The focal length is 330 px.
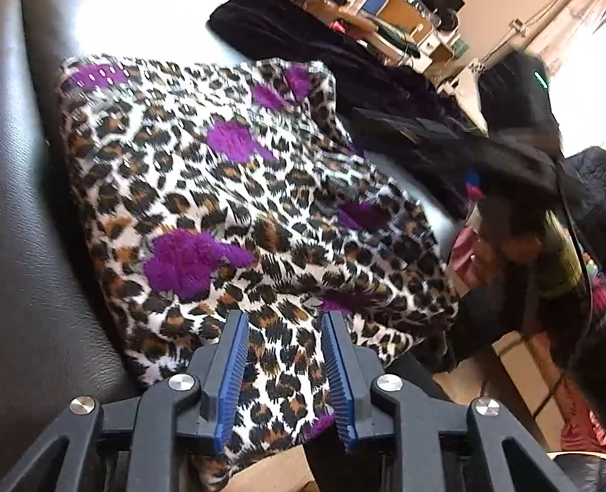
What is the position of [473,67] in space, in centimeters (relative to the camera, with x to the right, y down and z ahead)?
(152.4, -152.7, 232.2)

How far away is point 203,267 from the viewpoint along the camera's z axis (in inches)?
6.08

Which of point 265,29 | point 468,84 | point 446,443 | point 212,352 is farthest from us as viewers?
point 468,84

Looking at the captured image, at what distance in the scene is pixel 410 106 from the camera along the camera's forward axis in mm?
481

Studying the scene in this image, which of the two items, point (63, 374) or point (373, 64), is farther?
point (373, 64)

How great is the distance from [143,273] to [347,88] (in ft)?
1.304

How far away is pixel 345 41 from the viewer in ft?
1.520

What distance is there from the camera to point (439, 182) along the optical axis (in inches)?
18.86

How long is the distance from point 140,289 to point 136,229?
29 millimetres

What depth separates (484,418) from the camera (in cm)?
6.6

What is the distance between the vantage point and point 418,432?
0.064 meters

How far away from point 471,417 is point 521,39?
10.905 feet

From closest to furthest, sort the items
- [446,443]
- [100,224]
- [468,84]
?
[446,443] < [100,224] < [468,84]

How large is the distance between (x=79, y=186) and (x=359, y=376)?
155 mm

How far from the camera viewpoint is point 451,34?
2.045 meters

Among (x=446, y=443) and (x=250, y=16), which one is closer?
(x=446, y=443)

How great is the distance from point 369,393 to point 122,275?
115 mm

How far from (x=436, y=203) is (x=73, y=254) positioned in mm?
469

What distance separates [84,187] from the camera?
0.139 m

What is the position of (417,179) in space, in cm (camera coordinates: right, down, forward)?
(17.3, -9.8, 47.1)

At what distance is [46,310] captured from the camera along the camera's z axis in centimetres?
11.5

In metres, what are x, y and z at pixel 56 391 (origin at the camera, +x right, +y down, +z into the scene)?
(-0.101, 0.063, 0.100)

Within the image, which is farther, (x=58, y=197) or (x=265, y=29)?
(x=265, y=29)
